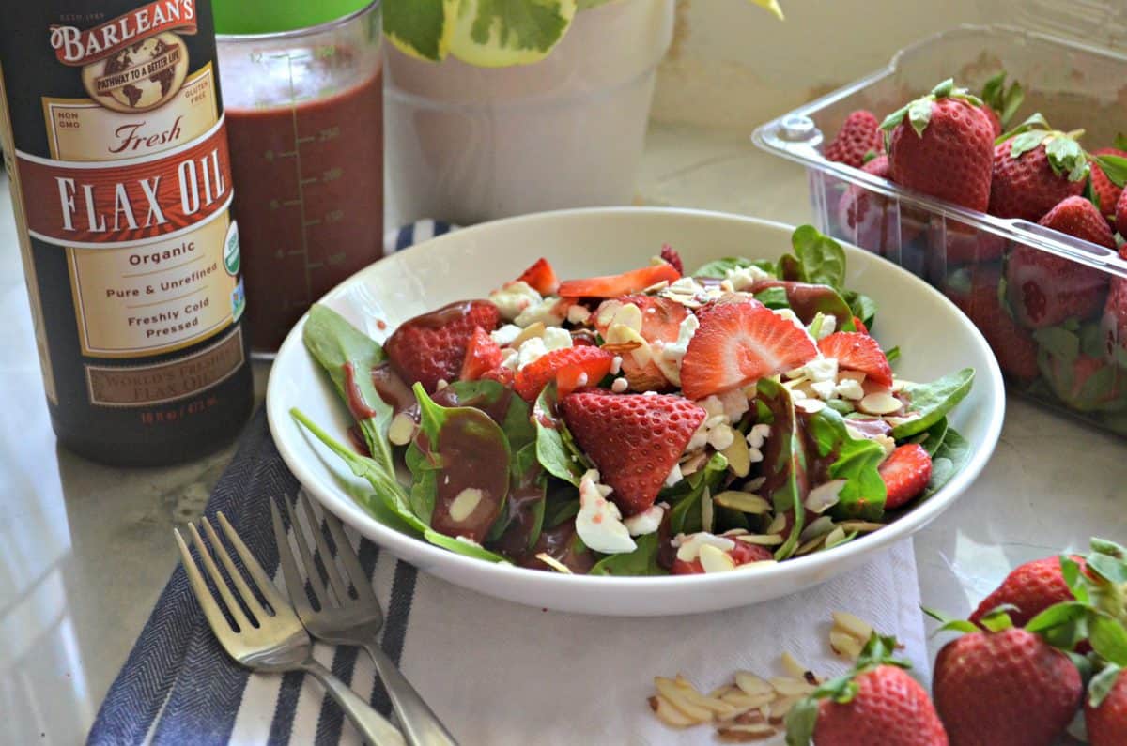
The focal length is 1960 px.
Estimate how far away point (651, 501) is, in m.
0.58
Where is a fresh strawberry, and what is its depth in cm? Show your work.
Pixel: (631, 439)
Opposite edges: (559, 402), (676, 462)
Apparent size = sqrt((676 - 559)**2 + (462 - 402)**2) = 131 px
Real size ~ 3.9 cm
Distance = focal length * real size / apparent size = 1960 * 3.9 / 131 = 58.4 cm
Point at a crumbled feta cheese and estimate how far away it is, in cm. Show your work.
Pixel: (601, 519)
Opposite edges: (582, 476), (615, 554)
Apparent size = sqrt((615 - 582)**2 + (554 - 476)**2) = 85 px
Real size ~ 2.5 cm
Distance = focal length * real size / apparent size = 1960 * 2.5 / 85 = 57.6 cm
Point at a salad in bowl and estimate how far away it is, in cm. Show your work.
Pixel: (641, 417)
Opposite edges: (298, 417), (968, 388)
Apparent size = sqrt((968 - 298)**2 + (417 - 388)**2) = 671 px
Real size ~ 20.6 cm
Distance = focal length * real size / apparent size = 1960 * 20.6 / 671 = 60.2 cm
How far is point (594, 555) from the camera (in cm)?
58.4
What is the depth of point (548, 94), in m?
0.74
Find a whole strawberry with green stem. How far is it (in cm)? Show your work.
Pixel: (942, 146)
Opposite edges: (918, 98), (980, 211)
Apparent size = sqrt((980 - 918)**2 + (211 - 98)**2) = 129 px
Real size ~ 4.4 cm
Distance = focal length * real size / apparent size = 1960 * 4.4 / 129 = 66.9 cm
